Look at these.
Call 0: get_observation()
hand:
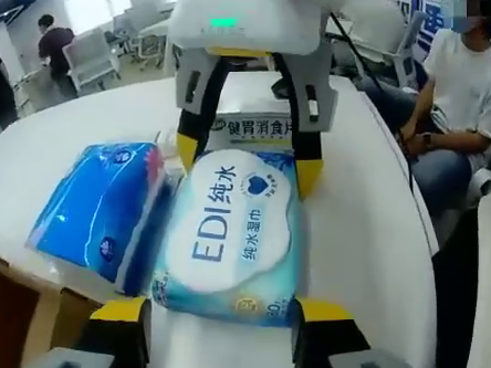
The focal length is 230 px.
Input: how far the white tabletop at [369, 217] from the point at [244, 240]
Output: 14.5 cm.
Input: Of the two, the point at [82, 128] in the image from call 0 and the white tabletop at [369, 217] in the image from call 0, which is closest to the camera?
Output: The white tabletop at [369, 217] in the image from call 0.
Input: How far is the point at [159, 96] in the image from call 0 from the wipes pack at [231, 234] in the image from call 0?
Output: 38.1 cm.
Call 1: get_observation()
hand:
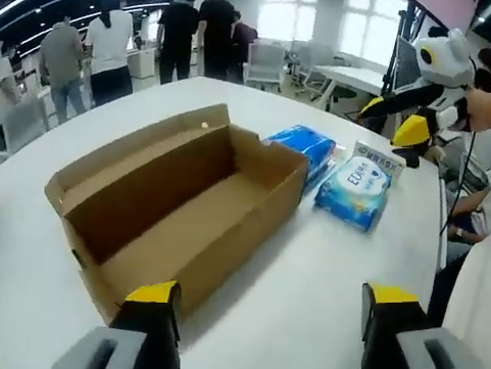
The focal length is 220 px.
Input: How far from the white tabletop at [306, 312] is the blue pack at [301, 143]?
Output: 26.9 cm.
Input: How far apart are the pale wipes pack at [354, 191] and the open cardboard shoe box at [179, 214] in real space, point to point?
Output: 25.9 cm.
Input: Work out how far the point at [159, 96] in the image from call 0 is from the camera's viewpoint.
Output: 41.6 cm.
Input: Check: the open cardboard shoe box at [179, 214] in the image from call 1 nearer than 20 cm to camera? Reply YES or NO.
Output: NO.
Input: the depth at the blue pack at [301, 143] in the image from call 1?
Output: 36.3 cm.
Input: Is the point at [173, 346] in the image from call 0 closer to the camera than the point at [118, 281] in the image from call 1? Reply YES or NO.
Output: YES.
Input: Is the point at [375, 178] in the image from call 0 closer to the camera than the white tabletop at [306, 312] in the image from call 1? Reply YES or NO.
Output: NO.
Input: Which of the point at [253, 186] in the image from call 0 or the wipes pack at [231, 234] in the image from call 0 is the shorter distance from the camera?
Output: The wipes pack at [231, 234] in the image from call 0.
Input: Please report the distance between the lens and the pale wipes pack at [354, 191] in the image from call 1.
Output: 28.2 cm.
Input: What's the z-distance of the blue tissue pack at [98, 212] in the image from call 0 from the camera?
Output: 15.0 cm.
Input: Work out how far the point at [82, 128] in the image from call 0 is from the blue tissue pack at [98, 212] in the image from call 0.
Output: 33.7 cm.
